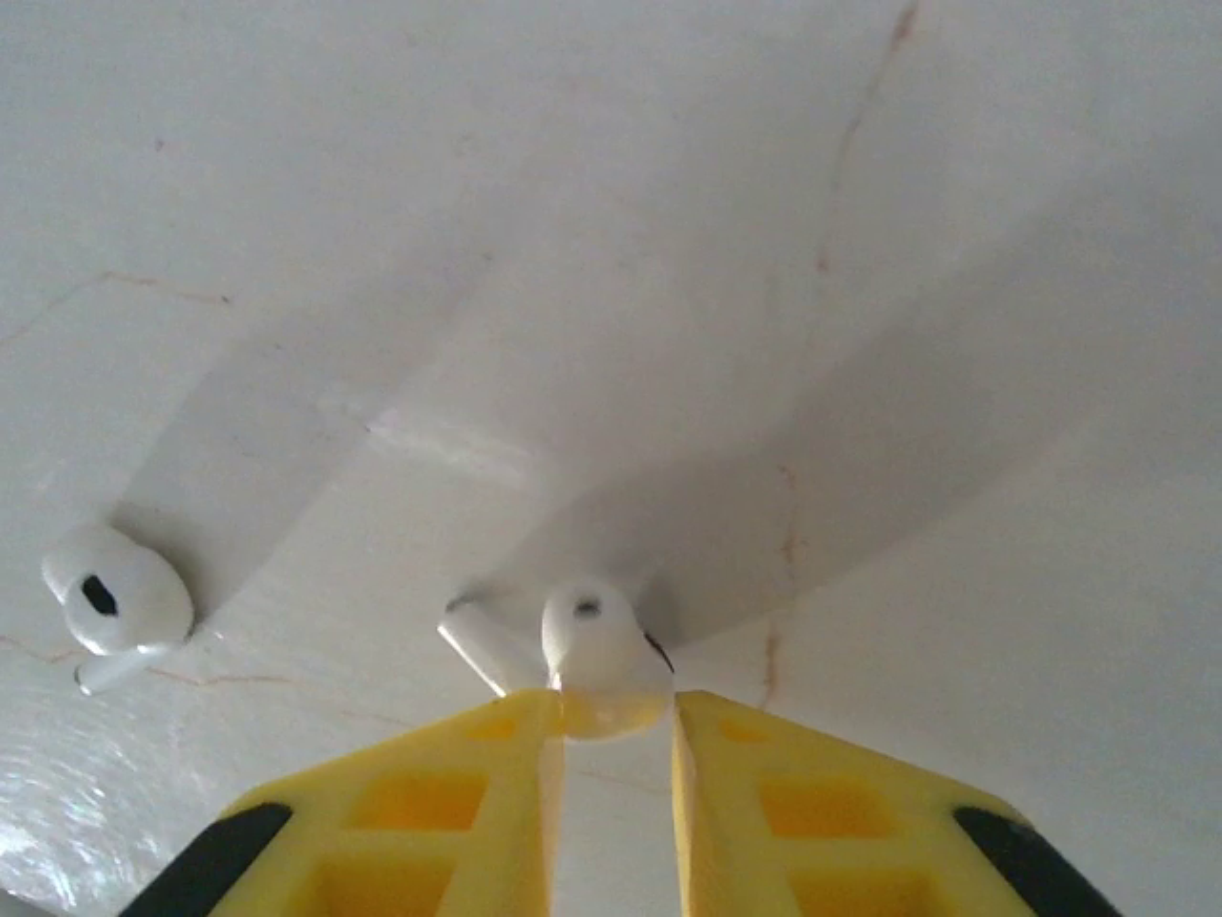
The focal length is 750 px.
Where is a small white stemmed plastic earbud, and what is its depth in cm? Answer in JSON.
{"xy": [125, 600], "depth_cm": 10.7}
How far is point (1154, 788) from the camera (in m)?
0.093
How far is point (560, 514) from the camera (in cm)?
9.8
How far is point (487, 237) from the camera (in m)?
0.088
